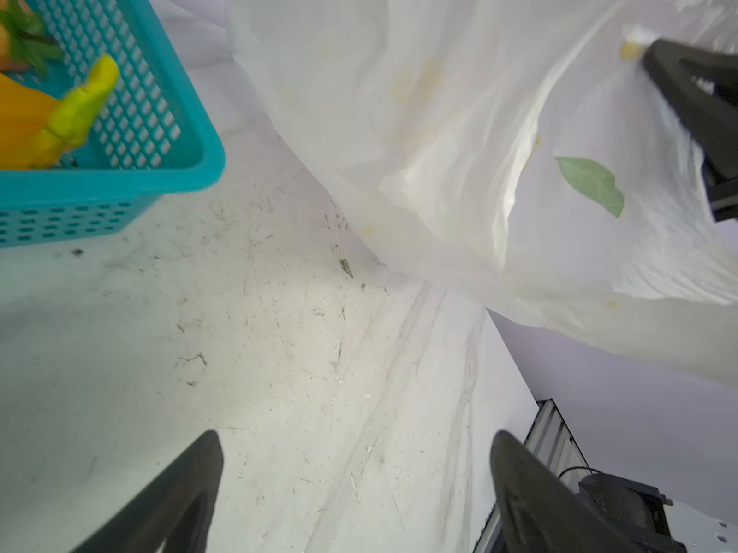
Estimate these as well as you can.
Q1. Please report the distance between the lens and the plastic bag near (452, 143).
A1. 7.6in from the camera.

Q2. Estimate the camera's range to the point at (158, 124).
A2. 8.3in, roughly.

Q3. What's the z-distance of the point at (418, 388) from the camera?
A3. That's 15.5in.

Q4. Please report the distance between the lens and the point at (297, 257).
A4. About 13.8in.

